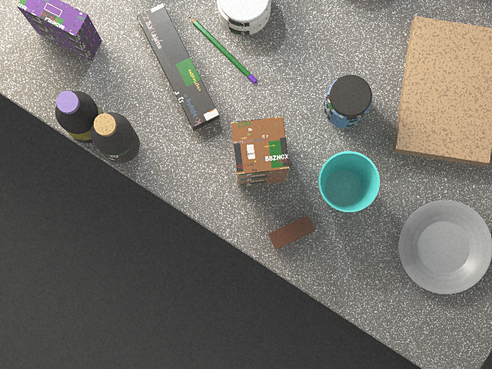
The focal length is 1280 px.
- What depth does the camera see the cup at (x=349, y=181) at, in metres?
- 1.98 meters
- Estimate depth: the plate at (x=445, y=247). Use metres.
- 1.97 meters
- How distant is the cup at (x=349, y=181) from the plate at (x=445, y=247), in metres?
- 0.18 meters
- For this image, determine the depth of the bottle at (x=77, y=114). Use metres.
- 1.79 meters
